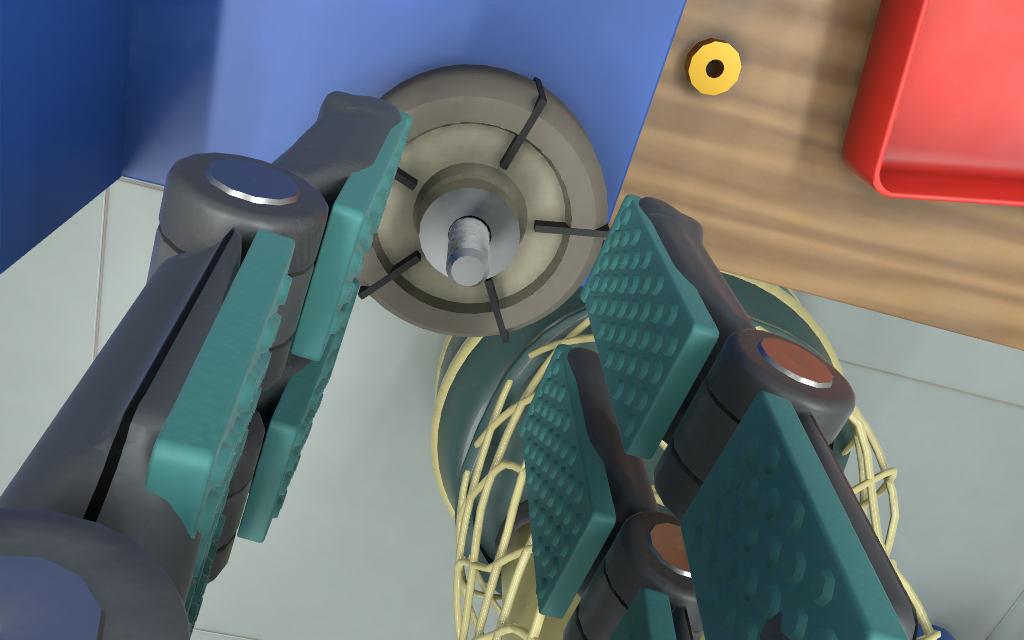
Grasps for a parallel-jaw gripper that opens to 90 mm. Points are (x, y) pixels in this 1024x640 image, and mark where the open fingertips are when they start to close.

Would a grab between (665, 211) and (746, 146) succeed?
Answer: No

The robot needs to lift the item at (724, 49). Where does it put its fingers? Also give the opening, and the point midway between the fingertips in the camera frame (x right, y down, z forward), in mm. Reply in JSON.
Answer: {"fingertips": [[677, 105], [742, 23]], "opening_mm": 47, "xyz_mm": [95, -122, 401]}

